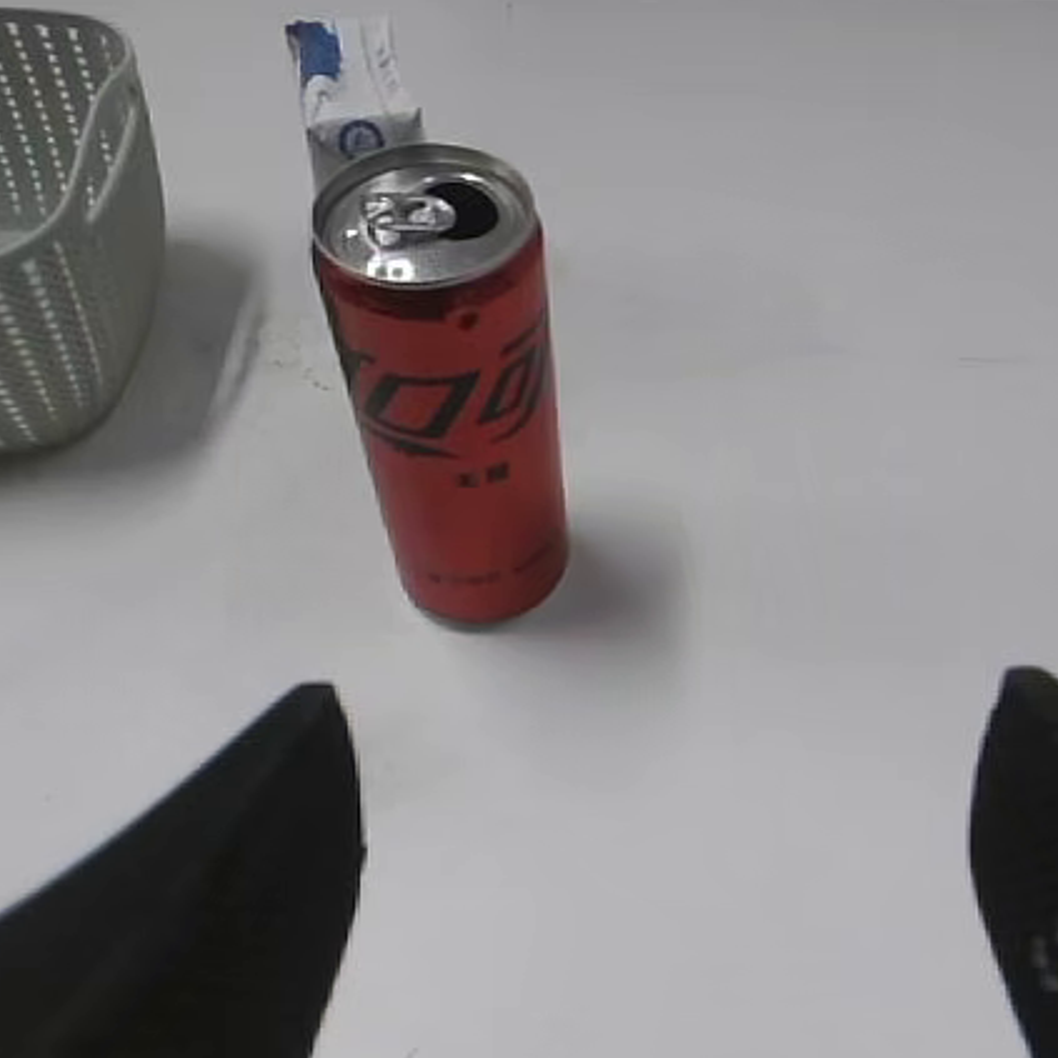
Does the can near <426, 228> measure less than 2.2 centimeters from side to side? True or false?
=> false
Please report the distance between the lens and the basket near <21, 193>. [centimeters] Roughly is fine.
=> approximately 49 centimeters
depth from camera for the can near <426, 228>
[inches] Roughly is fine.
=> approximately 11 inches
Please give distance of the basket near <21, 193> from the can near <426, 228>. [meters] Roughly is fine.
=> approximately 0.30 meters
